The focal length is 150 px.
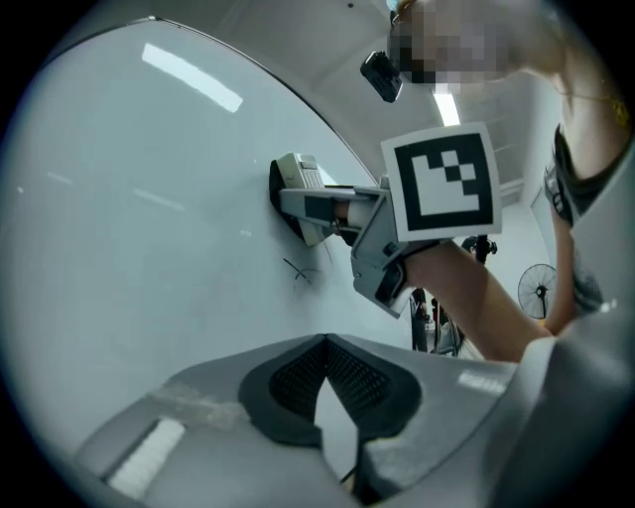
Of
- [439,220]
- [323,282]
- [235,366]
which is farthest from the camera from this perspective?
[323,282]

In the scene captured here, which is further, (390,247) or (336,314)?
(336,314)

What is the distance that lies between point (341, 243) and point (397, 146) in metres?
0.21

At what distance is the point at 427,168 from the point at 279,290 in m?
0.17

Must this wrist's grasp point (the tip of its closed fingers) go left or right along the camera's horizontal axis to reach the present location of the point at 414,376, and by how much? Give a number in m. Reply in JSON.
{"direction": "right", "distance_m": 0.025}

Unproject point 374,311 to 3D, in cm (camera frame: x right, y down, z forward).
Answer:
(12.8, 12.9, 32.7)

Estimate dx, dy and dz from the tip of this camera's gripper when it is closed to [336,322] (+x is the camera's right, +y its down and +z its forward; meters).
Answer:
(0.018, 0.050, 0.107)

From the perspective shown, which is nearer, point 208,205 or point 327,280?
point 208,205

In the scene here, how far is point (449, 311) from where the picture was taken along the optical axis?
12.0 cm

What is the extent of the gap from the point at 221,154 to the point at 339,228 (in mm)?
170

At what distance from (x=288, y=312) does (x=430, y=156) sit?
0.19m

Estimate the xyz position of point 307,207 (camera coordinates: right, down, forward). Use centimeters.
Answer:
(-1.2, -4.6, 14.0)

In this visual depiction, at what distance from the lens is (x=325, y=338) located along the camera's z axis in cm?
7.9

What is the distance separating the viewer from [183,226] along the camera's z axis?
4.10 inches

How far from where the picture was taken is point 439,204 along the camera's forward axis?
0.276ft

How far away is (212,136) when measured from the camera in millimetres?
135

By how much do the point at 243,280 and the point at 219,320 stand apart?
0.143 ft

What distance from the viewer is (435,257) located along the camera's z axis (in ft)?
0.39

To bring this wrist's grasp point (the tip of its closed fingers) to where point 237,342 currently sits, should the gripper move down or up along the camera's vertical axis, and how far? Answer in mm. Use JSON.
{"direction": "down", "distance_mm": 25}

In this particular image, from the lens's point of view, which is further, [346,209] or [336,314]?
[336,314]

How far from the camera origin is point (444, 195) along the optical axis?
8.1 cm

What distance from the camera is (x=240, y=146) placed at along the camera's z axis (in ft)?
0.54

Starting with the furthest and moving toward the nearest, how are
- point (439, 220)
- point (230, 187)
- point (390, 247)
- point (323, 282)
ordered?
point (323, 282), point (230, 187), point (390, 247), point (439, 220)

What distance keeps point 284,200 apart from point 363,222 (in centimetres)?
8.6

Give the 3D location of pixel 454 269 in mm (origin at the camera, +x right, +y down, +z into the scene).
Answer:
(126, 13, 112)

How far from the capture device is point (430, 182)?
0.08 metres

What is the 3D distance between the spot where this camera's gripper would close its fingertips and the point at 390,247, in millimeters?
77
